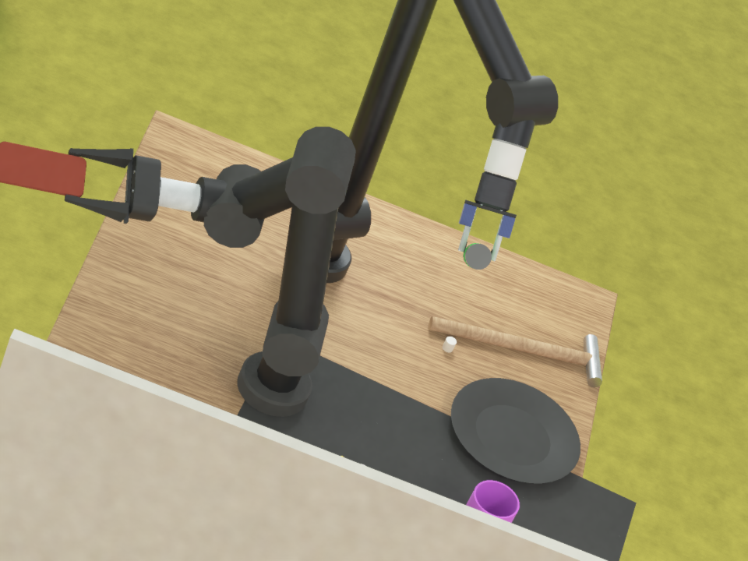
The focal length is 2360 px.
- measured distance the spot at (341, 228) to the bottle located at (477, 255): 0.44 m
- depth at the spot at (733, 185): 6.52 m
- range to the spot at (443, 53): 6.52 m
